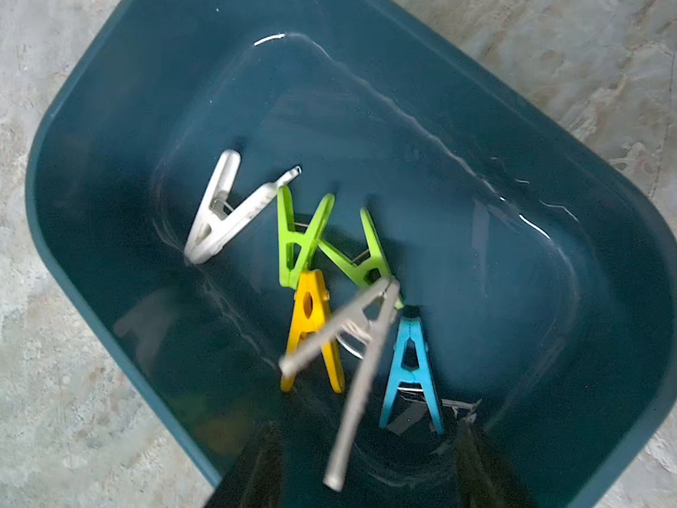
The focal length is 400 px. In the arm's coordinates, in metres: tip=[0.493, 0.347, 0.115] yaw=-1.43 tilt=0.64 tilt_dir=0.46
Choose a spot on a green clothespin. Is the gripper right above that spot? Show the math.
Green clothespin: at (292, 261)
Going straight down, the gripper lands at: (401, 367)
Offset right in the image ≈ -0.055 m
Offset up in the image ≈ 0.045 m
Image right, in the arm's axes = (cos(yaw), sin(yaw)) = (cos(-1.43), sin(-1.43)) = (0.140, -0.990)
Image up, in the arm's axes = (-sin(yaw), cos(yaw)) = (0.990, 0.140)
Move = offset right * image right + offset up * image up = -0.055 * (0.140, -0.990) + 0.045 * (0.990, 0.140) = (0.037, 0.061) m
New position = tip + move = (0.493, 0.347) + (0.037, 0.061) = (0.530, 0.408) m
Distance to move = sqrt(0.037^2 + 0.061^2) = 0.071 m
Lined up (within 0.02 m)? 0.071 >= 0.02, so no
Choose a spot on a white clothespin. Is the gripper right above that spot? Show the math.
White clothespin: at (217, 222)
Going straight down, the gripper lands at: (401, 367)
Offset right in the image ≈ -0.094 m
Offset up in the image ≈ 0.064 m
Image right, in the arm's axes = (cos(yaw), sin(yaw)) = (cos(-1.43), sin(-1.43)) = (0.140, -0.990)
Image up, in the arm's axes = (-sin(yaw), cos(yaw)) = (0.990, 0.140)
Move = offset right * image right + offset up * image up = -0.094 * (0.140, -0.990) + 0.064 * (0.990, 0.140) = (0.050, 0.102) m
New position = tip + move = (0.493, 0.347) + (0.050, 0.102) = (0.543, 0.449) m
Distance to move = sqrt(0.050^2 + 0.102^2) = 0.114 m
Lined up (within 0.02 m)? 0.114 >= 0.02, so no
